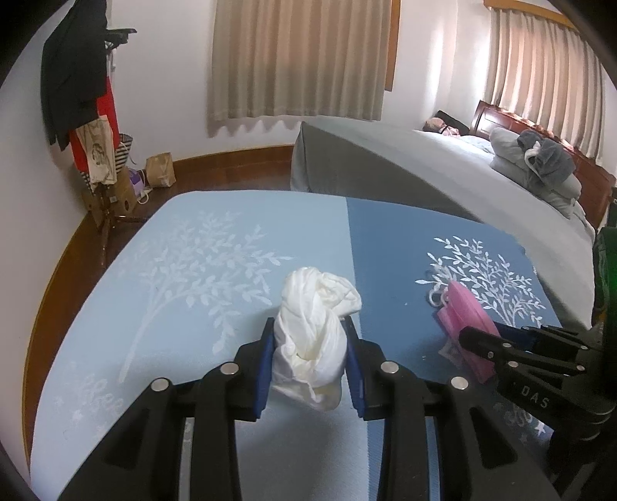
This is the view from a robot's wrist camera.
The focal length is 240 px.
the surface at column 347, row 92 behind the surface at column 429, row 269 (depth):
139.6 cm.
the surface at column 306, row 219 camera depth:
28.1 cm.
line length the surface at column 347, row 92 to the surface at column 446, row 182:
155.5 cm.
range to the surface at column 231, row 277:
20.5 cm.
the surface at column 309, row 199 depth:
31.8 cm.
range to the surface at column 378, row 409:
6.2 cm.
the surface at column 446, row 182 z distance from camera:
64.4 cm.
